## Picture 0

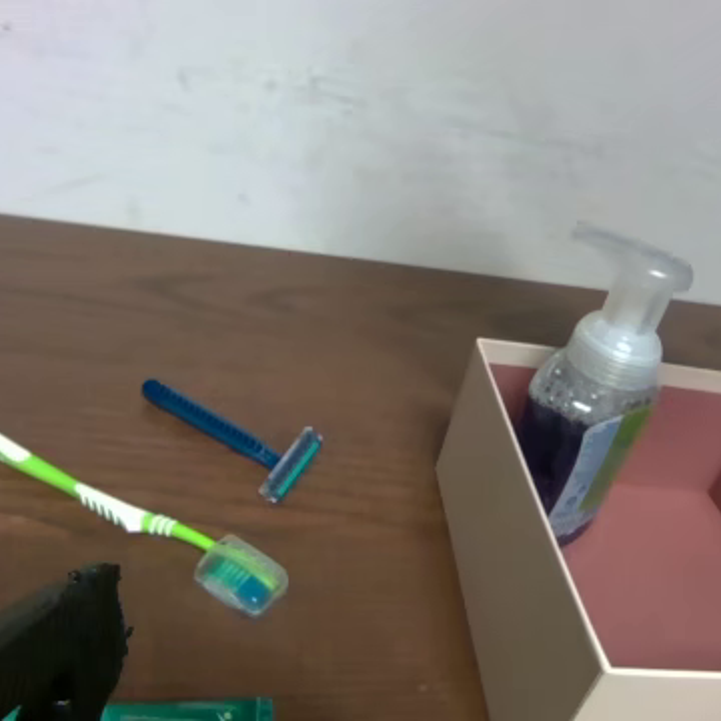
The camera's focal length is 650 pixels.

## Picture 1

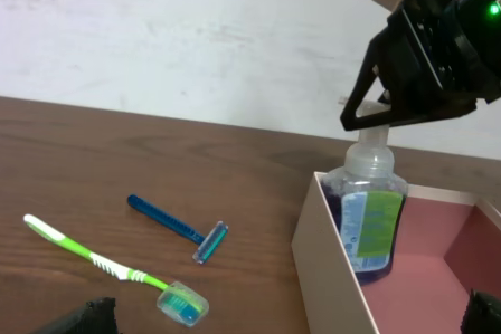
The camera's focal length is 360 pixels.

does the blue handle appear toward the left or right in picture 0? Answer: left
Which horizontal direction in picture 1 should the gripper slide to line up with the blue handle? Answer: left
